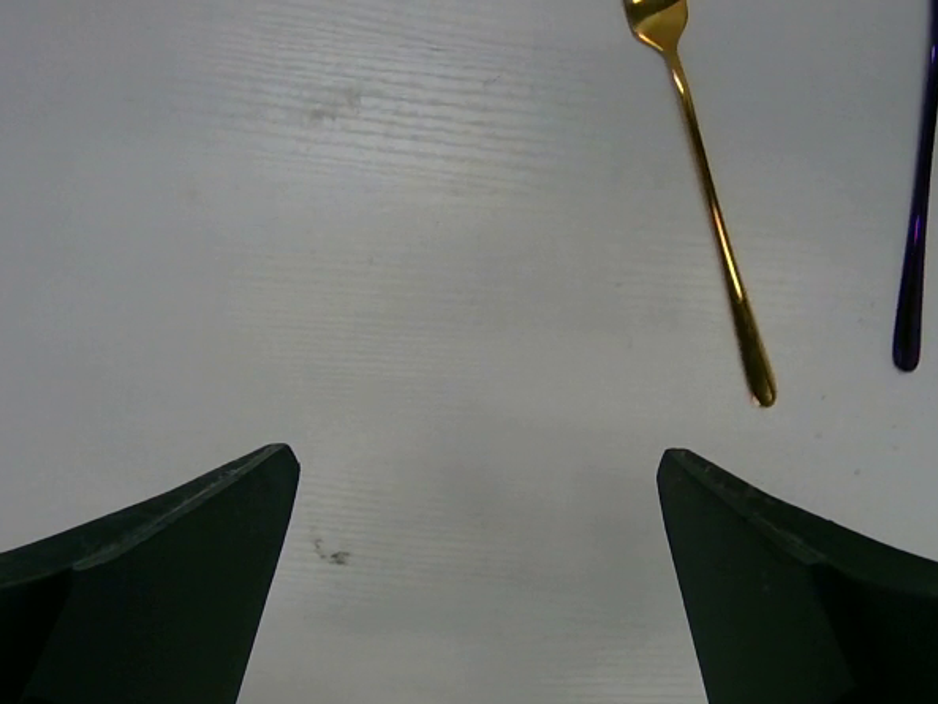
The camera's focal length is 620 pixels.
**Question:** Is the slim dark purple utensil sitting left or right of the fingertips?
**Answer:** Right for the slim dark purple utensil.

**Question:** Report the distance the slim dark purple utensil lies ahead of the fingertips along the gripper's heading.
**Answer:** About 118 mm.

